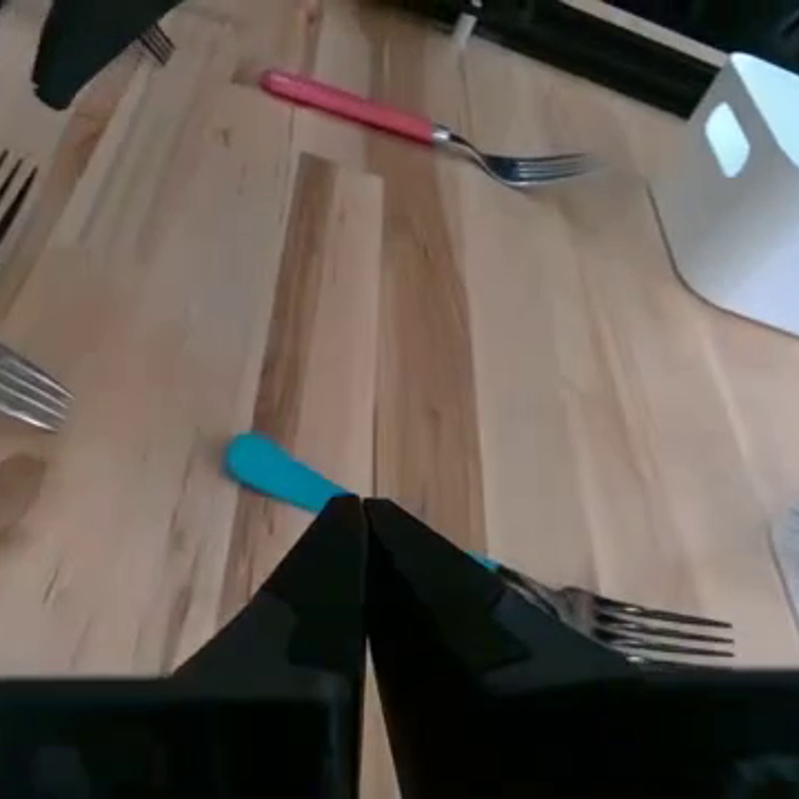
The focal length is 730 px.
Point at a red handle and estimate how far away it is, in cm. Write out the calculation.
Location: (285, 85)
Opposite edges: (261, 77), (430, 131)
Span in pixels = √((430 - 261)² + (131 - 77)²) = 177 px
Real span ≈ 9.6 cm
Depth = focal length · real span / span in pixels = 730 · 9.6 / 177 = 39.6 cm
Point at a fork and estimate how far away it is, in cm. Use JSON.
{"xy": [522, 174], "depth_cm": 41.1}
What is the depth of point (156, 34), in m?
0.372
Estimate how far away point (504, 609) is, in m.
0.070
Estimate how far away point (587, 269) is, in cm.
37.6
